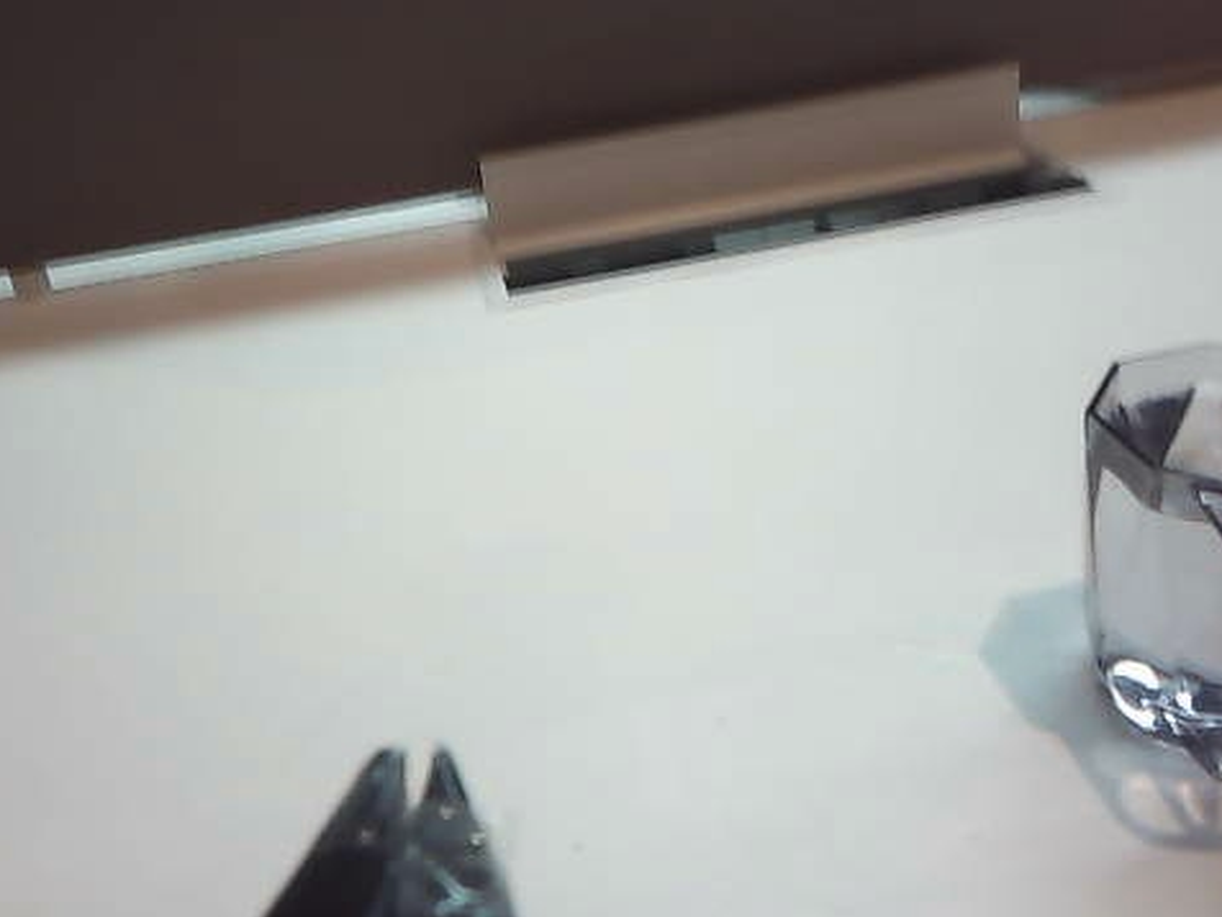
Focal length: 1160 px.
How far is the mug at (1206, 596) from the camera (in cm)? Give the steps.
Actual size: about 12.1 cm
Edge pixels: (1206, 348), (1206, 766)
Size in pixels = 766 - 348 = 418 px
Distance = focal length * actual size / size in pixels = 1160 * 12.1 / 418 = 33.6 cm
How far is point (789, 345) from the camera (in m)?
0.600
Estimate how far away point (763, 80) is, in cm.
78.2
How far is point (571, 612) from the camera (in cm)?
43.9
